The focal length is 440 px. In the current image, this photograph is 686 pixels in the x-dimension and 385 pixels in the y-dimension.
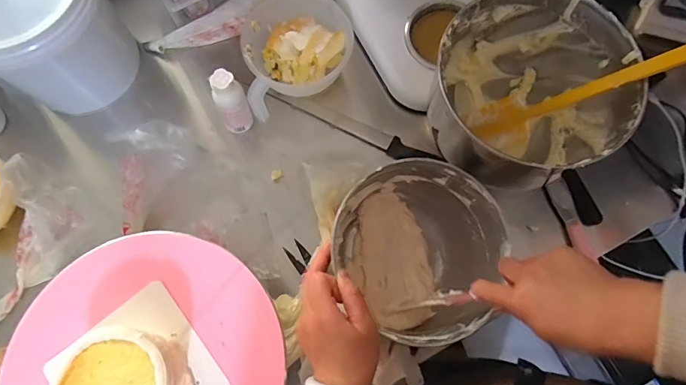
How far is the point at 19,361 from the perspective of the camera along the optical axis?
46.7 centimetres

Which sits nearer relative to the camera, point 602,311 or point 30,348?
point 602,311

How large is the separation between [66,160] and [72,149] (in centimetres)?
2.3

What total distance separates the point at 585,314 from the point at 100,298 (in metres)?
0.482

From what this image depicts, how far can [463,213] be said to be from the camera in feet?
1.908

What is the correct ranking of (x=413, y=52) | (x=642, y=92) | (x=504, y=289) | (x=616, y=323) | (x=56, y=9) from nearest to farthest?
(x=616, y=323) → (x=504, y=289) → (x=642, y=92) → (x=56, y=9) → (x=413, y=52)

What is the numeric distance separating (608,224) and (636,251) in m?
0.196

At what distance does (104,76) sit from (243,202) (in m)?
0.289

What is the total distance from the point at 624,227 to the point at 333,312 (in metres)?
0.857

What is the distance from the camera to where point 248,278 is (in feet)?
1.609

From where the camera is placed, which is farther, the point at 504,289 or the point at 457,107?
the point at 457,107

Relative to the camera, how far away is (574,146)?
22.98 inches

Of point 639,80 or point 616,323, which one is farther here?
point 639,80

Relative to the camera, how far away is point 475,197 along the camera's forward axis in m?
0.524

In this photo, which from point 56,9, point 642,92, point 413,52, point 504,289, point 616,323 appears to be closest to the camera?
point 616,323

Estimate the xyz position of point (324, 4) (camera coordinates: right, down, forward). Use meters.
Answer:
(-0.028, -0.283, 0.641)

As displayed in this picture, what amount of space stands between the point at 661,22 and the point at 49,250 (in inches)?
38.14

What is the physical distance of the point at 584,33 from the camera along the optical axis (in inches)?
20.67

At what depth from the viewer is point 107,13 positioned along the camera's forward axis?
24.04 inches

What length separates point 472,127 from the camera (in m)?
0.631

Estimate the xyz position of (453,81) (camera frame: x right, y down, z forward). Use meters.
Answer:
(0.161, -0.162, 0.624)

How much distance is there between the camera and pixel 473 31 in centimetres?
55.3

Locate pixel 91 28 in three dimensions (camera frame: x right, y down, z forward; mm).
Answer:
(-338, -221, 578)
